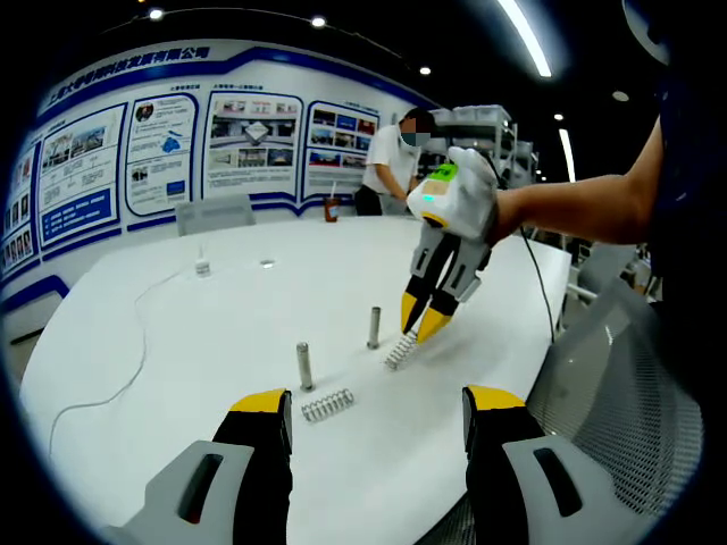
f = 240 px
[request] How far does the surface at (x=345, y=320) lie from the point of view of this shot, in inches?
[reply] Its depth is about 14.5 in.
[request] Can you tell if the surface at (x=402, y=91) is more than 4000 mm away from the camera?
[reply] No
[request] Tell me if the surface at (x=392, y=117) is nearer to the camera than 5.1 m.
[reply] Yes
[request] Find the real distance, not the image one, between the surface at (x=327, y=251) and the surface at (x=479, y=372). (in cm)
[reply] The distance is about 54.5 cm.
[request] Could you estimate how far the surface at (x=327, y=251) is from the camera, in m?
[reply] About 0.700 m from the camera.
